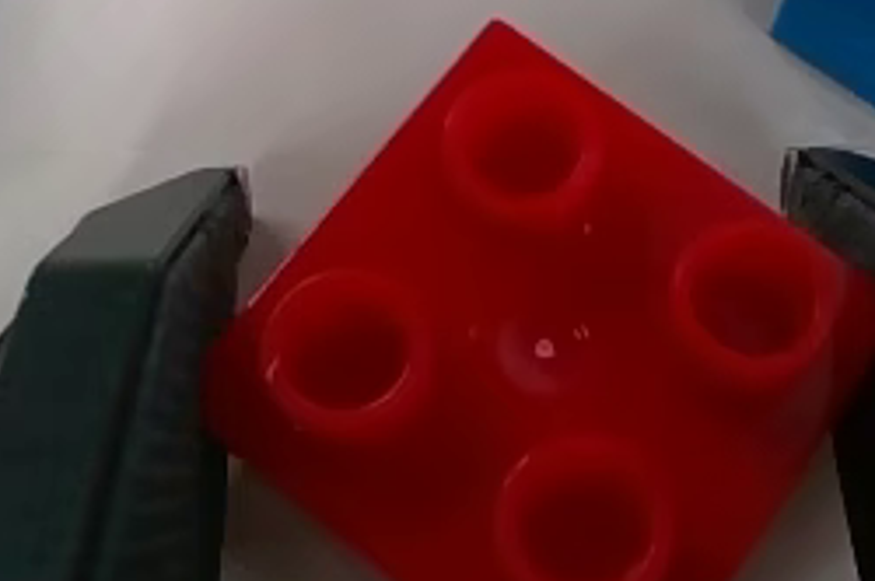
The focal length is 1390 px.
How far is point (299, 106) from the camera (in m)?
0.117
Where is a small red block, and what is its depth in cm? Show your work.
Pixel: (554, 386)
Opposite edges: (337, 201), (752, 556)
Size in the image = sqrt((752 - 337)**2 + (556 - 201)**2) = 546 px
True size ~ 3.2 cm
Distance from the camera = focal length * true size / size in the image = 1390 * 3.2 / 546 = 8.1 cm
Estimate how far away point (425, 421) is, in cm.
8.1
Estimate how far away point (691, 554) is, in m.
0.078
